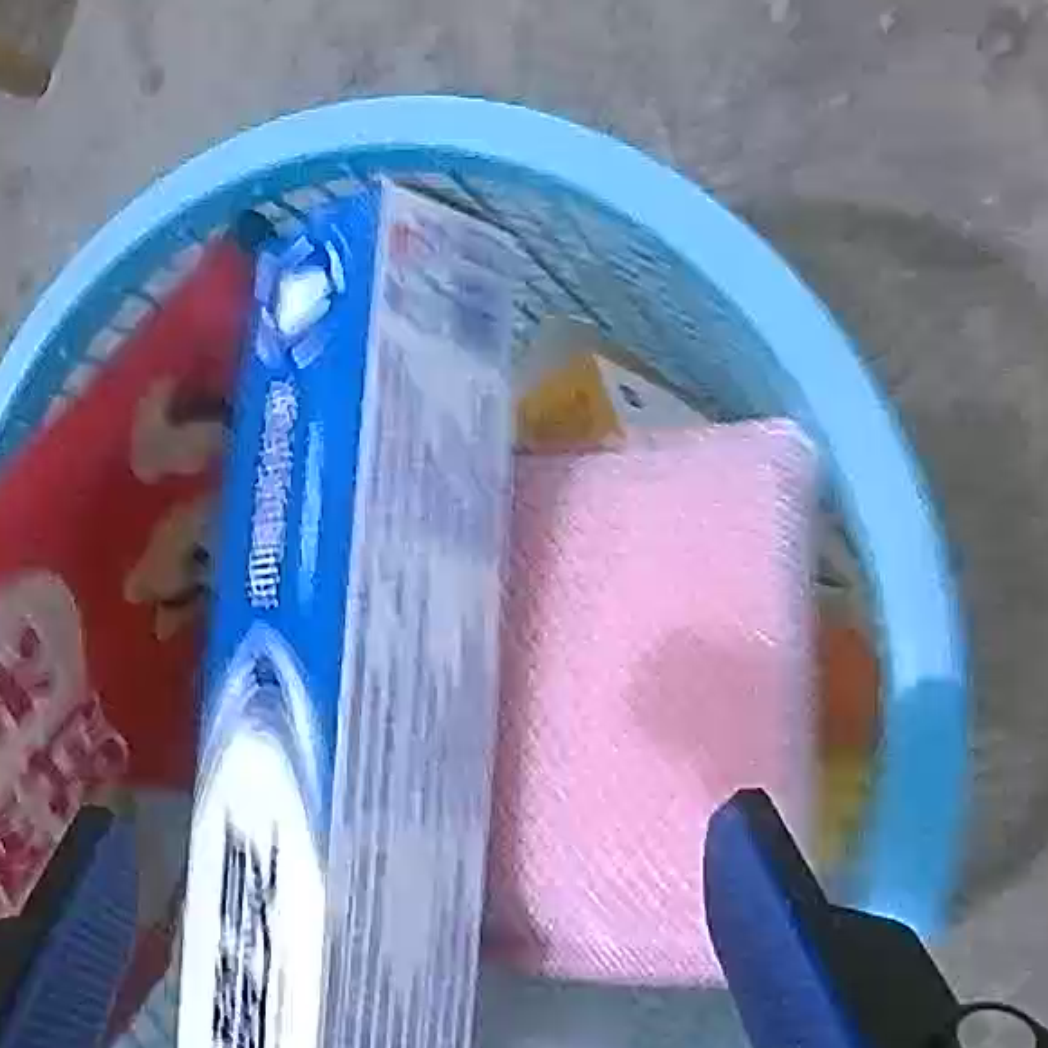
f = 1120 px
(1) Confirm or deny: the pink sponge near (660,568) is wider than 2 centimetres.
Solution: Yes
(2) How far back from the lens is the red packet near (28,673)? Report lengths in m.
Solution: 0.201 metres from the camera.
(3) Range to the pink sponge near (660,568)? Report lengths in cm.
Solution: Maybe 20.0 centimetres.
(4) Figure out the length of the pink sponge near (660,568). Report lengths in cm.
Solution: Looks like 10.5 centimetres.
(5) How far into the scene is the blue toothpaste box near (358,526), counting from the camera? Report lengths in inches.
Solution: 7.3 inches, roughly.
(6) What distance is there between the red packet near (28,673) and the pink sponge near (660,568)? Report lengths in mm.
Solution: Close to 120 millimetres.
